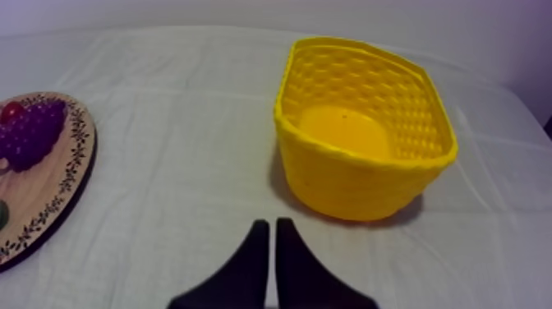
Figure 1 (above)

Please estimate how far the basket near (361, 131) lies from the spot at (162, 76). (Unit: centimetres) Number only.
30.5
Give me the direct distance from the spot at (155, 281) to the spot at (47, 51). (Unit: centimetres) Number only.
52.6
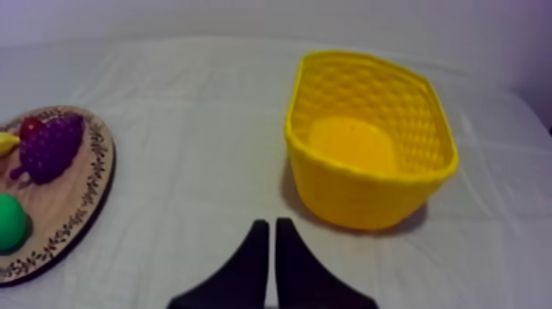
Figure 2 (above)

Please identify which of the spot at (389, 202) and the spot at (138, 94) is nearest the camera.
spot at (389, 202)
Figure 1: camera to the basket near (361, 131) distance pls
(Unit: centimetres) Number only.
42.6
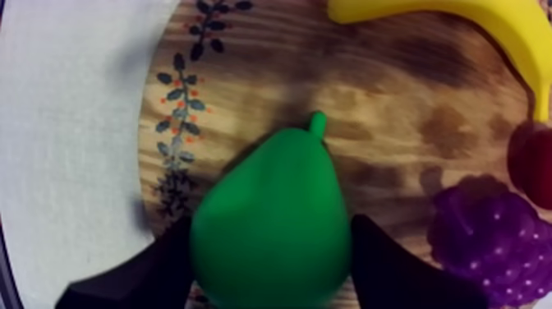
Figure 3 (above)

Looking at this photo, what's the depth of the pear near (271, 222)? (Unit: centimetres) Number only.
10.4
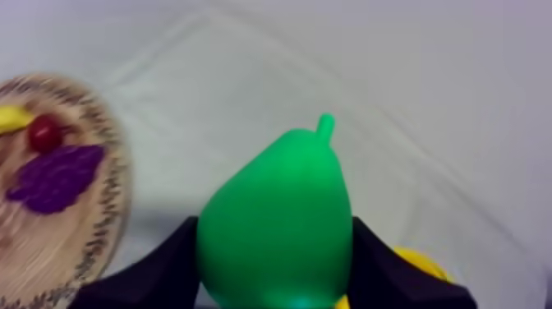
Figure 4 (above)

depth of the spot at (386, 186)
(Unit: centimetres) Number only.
45.3
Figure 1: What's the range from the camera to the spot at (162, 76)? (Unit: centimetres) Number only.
45.1
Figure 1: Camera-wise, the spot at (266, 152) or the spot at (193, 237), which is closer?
spot at (193, 237)
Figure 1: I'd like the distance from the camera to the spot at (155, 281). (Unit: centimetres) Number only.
24.2
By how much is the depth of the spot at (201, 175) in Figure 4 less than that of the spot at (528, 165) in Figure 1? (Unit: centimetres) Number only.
8.2
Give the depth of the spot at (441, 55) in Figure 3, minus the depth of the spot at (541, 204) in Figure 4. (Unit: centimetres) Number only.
-31.1
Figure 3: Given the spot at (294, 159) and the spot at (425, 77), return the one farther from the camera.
spot at (425, 77)
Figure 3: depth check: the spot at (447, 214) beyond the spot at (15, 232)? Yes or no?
no
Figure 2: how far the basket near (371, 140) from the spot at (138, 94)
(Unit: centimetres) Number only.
36.1
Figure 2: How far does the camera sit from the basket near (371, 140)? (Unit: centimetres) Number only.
44.5
